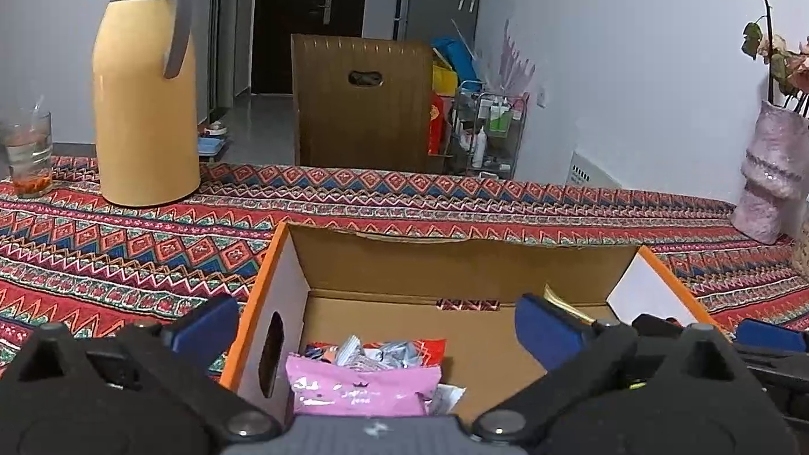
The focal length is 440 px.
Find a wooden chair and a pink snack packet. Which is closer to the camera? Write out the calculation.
Wooden chair: at (362, 105), depth ≈ 113.7 cm
Pink snack packet: at (362, 392), depth ≈ 19.1 cm
Comparison: 19.1 < 113.7
Closer to the camera: pink snack packet
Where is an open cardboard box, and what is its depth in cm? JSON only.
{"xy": [461, 262], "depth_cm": 35.6}
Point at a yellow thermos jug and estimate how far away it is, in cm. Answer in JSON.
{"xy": [147, 93], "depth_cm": 43.5}
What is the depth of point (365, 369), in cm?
22.6
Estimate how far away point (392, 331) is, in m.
0.336
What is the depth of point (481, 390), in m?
0.283
